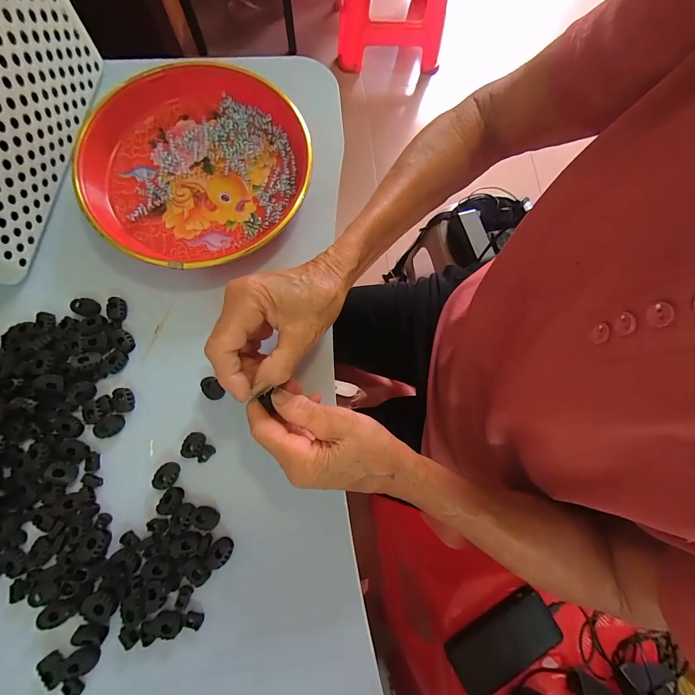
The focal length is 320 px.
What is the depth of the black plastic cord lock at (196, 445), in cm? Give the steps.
Endpoints: (185, 437), (208, 460)
Real size ≈ 2.7 cm
Apparent size = √((208 - 185)² + (460 - 437)²) = 33 px
Depth = focal length × real size / apparent size = 320 × 2.7 / 33 = 26.2 cm
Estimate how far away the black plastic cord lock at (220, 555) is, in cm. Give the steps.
Endpoints: (227, 536), (211, 570)
Real size ≈ 3.0 cm
Apparent size = √((227 - 211)² + (570 - 536)²) = 38 px
Depth = focal length × real size / apparent size = 320 × 3.0 / 38 = 25.3 cm
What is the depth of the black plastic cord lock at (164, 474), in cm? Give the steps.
Endpoints: (176, 462), (157, 489)
Real size ≈ 2.8 cm
Apparent size = √((176 - 157)² + (489 - 462)²) = 33 px
Depth = focal length × real size / apparent size = 320 × 2.8 / 33 = 27.2 cm
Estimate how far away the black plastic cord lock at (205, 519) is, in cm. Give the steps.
Endpoints: (191, 518), (220, 518)
Real size ≈ 2.4 cm
Apparent size = 220 - 191 = 29 px
Depth = focal length × real size / apparent size = 320 × 2.4 / 29 = 26.5 cm
